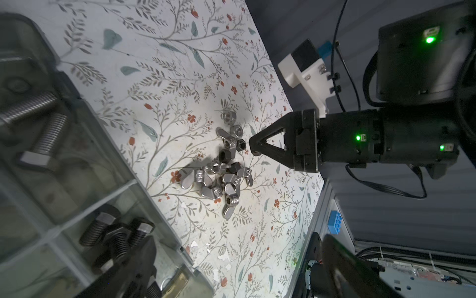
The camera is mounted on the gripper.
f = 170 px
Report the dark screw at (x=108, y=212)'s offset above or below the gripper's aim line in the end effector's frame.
Shift 3.4 centimetres down.
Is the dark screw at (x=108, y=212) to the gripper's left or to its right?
Left, I think.
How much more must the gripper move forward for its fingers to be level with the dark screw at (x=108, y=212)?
5.7 centimetres more.
